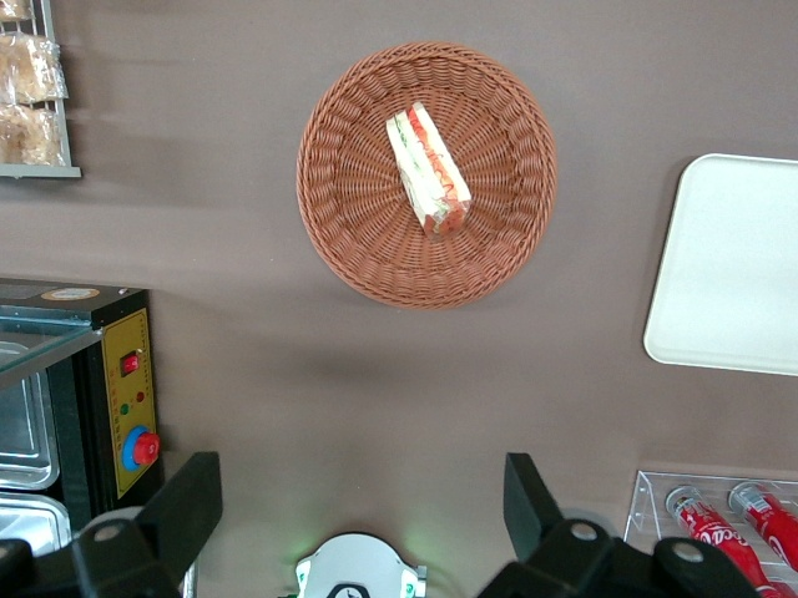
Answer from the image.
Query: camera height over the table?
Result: It's 61.8 cm up.
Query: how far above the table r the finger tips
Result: The drop is 47.5 cm.
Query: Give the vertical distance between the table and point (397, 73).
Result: Its height is 3.3 cm.
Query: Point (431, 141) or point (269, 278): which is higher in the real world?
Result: Point (431, 141) is higher.
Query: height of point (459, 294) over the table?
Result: It's 4.9 cm up.
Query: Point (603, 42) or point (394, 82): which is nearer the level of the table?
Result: It's point (603, 42).
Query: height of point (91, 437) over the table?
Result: Its height is 13.0 cm.
